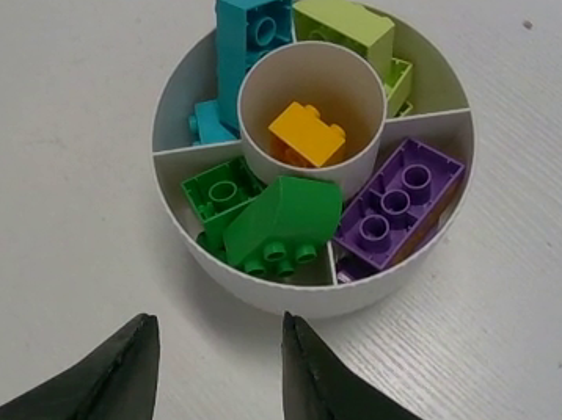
| more distant of the orange lego near column 306, row 132 / the spot at column 22, row 162 | the spot at column 22, row 162 |
| more distant of the spot at column 101, row 32 / the white round dish near column 217, row 273 | the spot at column 101, row 32 |
| range to the cyan lego near column 253, row 19 | 11.4 inches |
